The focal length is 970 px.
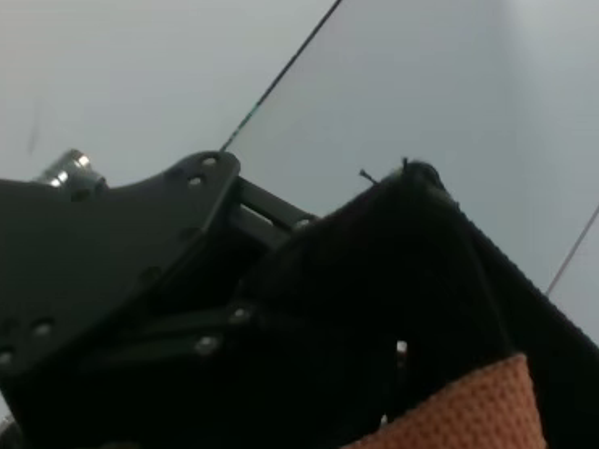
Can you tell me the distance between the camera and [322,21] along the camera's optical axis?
976 mm

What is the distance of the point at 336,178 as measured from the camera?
844mm

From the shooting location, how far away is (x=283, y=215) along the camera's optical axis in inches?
8.30

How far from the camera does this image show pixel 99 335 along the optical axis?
185 millimetres

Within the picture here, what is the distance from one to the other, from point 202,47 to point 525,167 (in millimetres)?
305

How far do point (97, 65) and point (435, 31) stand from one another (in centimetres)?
31.2

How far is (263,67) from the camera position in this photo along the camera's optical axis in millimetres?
930

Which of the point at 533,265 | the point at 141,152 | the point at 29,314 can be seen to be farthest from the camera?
the point at 141,152

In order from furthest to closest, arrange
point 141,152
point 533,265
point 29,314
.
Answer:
point 141,152 → point 533,265 → point 29,314

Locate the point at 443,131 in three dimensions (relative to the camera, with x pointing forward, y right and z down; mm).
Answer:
(833, 122, -79)

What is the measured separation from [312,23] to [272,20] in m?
0.053

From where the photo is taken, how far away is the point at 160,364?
0.575 feet

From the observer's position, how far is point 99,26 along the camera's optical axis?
803mm

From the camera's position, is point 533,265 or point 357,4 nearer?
point 533,265

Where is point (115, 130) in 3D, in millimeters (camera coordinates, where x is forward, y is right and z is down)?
(834, -154, -79)

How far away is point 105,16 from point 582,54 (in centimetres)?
39.5

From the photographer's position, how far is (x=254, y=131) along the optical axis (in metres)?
0.915

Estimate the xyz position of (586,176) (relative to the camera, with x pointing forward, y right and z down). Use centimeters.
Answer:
(74.7, 22.0, -3.6)

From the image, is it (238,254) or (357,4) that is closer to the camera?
(238,254)

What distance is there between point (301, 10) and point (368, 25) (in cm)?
6.6

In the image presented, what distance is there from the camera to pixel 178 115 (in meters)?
0.873

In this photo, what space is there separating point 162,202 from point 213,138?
2.284 ft
